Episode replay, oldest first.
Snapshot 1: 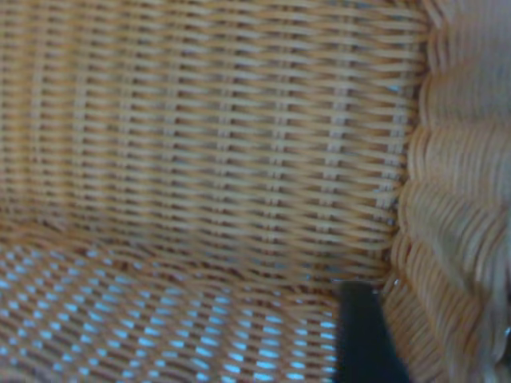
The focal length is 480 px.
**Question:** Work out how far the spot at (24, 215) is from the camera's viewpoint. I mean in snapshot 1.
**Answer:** approx. 24.5 centimetres

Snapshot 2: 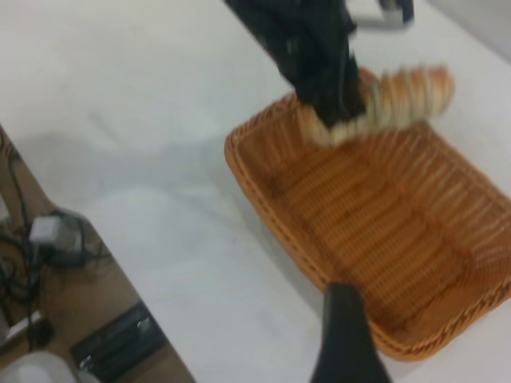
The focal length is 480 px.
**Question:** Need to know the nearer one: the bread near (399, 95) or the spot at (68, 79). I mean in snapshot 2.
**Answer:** the bread near (399, 95)

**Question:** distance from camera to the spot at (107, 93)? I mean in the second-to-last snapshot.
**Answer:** approx. 22.3 centimetres

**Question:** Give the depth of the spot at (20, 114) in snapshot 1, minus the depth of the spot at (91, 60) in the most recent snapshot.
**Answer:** -44.9 centimetres

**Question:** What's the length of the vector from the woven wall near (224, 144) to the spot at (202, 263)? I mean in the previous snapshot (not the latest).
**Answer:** approx. 5.6 centimetres

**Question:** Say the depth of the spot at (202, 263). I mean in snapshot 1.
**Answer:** approx. 22.2 centimetres

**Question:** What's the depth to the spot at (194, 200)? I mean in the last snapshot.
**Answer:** approx. 58.0 centimetres

